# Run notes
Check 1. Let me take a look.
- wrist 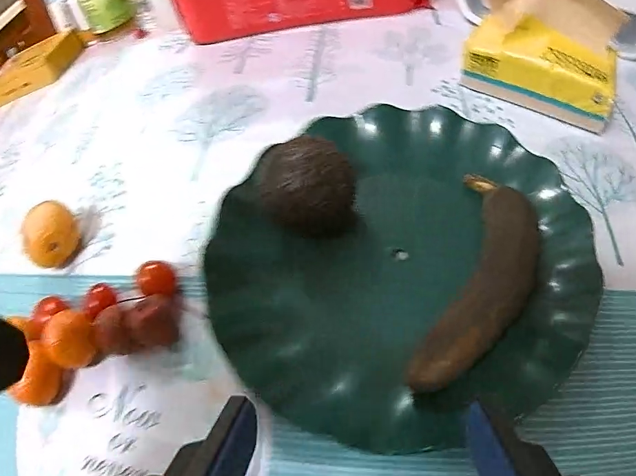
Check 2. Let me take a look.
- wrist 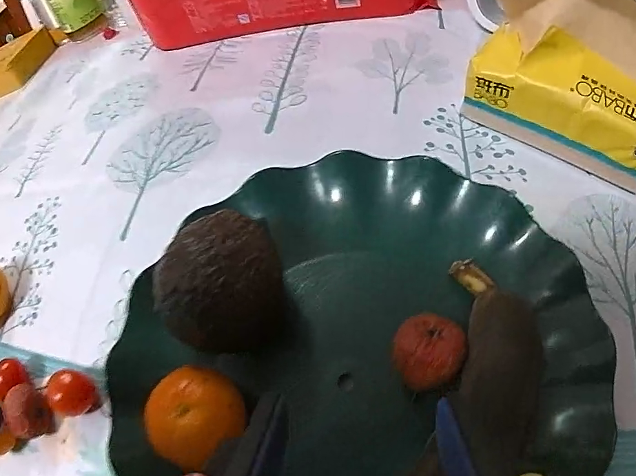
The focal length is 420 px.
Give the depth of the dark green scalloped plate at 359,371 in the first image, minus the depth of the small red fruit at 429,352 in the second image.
54mm
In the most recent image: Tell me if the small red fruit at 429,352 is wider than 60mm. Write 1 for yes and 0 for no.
0
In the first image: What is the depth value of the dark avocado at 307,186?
225mm
